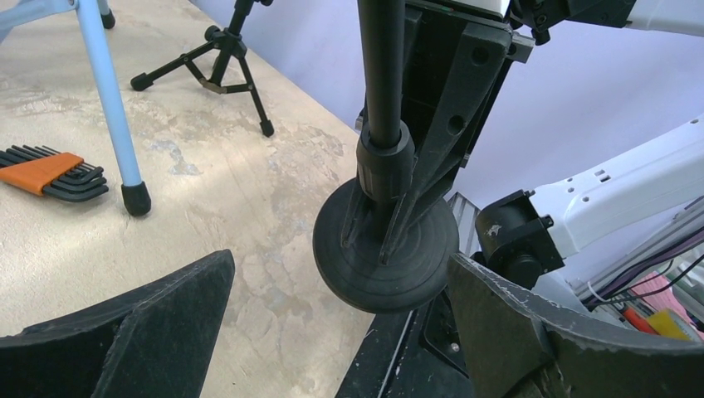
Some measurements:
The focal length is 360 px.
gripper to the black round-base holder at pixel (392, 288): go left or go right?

right

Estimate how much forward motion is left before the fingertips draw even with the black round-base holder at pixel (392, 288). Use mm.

37

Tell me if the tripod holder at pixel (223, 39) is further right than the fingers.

no

